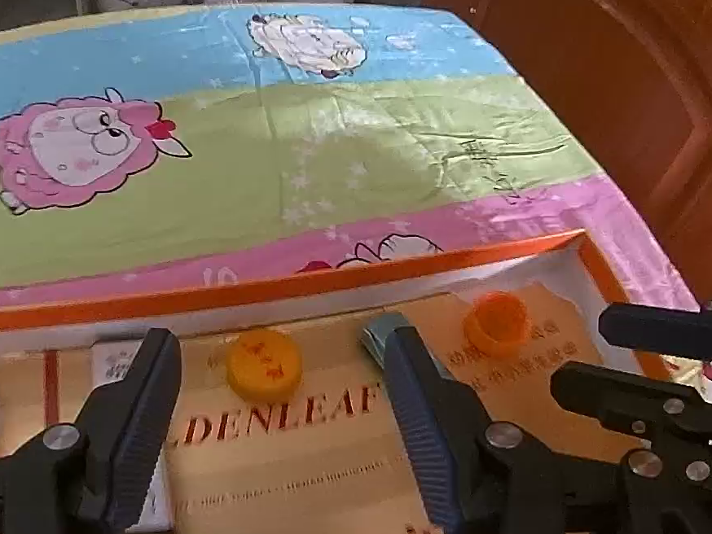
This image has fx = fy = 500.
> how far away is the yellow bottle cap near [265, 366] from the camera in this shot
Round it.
Around 18 centimeters
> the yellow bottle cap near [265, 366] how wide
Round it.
Around 3 centimeters
